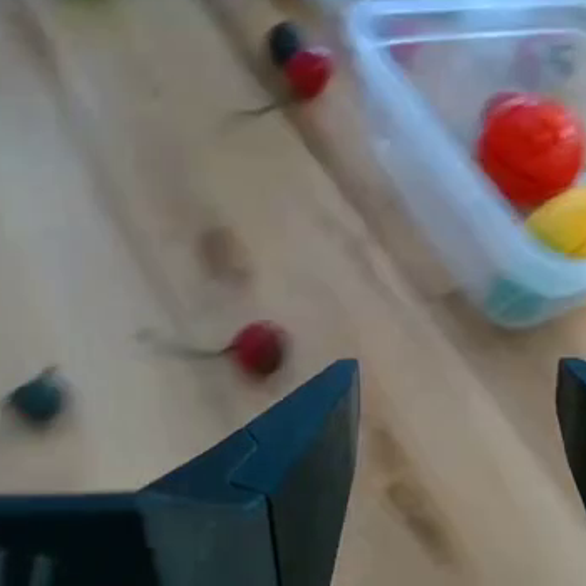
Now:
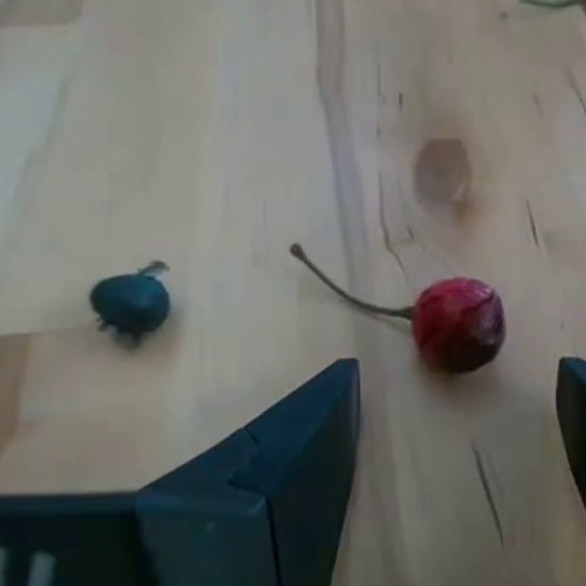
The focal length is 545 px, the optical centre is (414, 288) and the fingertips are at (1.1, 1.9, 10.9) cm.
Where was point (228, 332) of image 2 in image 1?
[113, 399]
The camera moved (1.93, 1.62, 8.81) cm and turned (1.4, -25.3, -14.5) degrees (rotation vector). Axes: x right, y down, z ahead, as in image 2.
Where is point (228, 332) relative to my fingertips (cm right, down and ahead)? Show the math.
Match in image 1: (113, 399)
Lens distortion: small
Corrected for the turn = (113, 399) rotated by (-1.4, 25.3, 14.5) degrees = (360, 357)
Parallax in x = 360 - 228 = 132 px
Pixels from centre = 360 - 414 = -54 px
Depth = (focal length · move right - pixels from centre · move ahead) / parallax = (545 · 1.93 - (-54) · 8.81) / 132 = (1051.85 - (-475.74)) / 132 = 1527.59 / 132 = 11.6 cm
Right of the camera = (x - centre x) · depth / focal length = (228 - 414) · 11.6 / 545 = -4.0 cm
Down from the camera = (y - centre y) · depth / focal length = (332 - 288) · 11.6 / 545 = 0.9 cm
Offset = (right, down, depth) - fingertips = (-4.0, 0.9, 11.6) - (1.1, 1.9, 10.9) = (-5.1, -1.0, 0.7) cm
Would the fingertips close on that exact spot? no
